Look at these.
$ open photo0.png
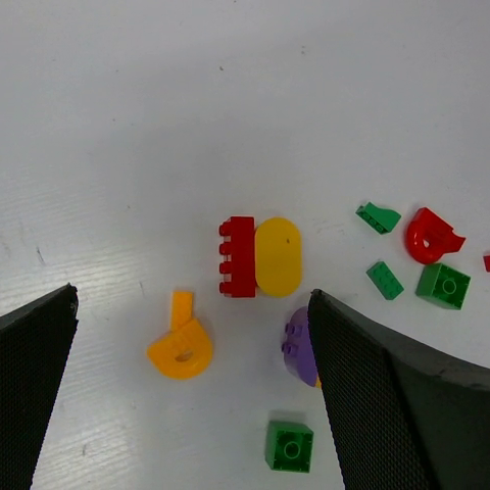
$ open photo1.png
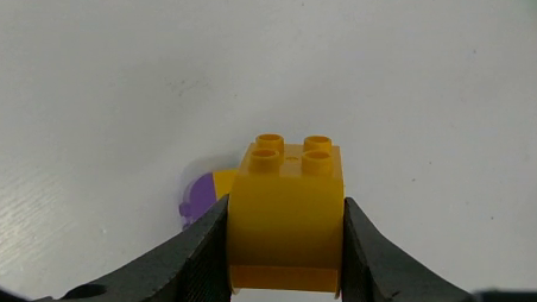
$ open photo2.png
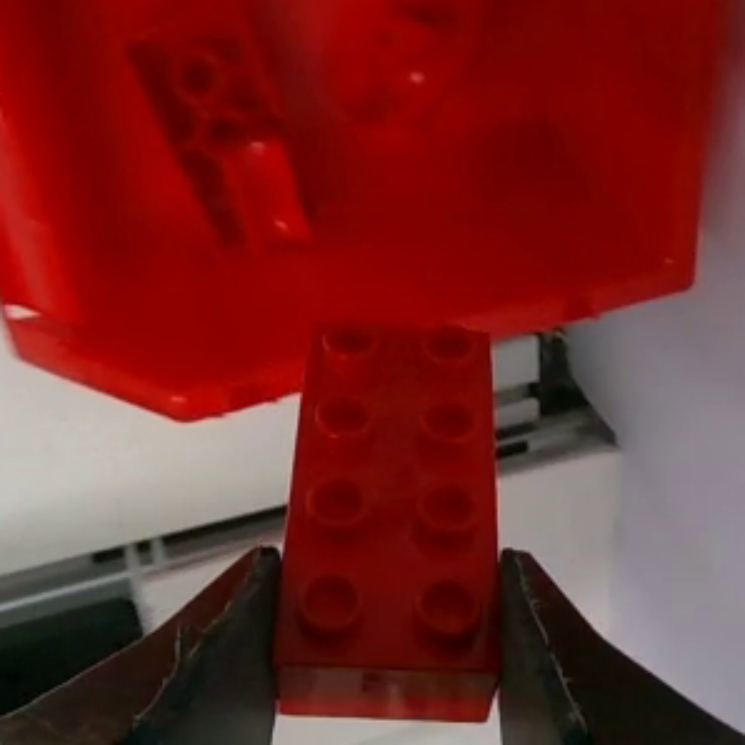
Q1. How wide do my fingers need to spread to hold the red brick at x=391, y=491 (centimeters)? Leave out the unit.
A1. 3.0

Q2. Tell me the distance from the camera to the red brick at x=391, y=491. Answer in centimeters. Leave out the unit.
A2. 14.4

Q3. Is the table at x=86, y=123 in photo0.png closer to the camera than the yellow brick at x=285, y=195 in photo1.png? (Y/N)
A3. N

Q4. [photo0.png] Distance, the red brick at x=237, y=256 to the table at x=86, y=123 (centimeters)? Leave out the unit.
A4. 17.1

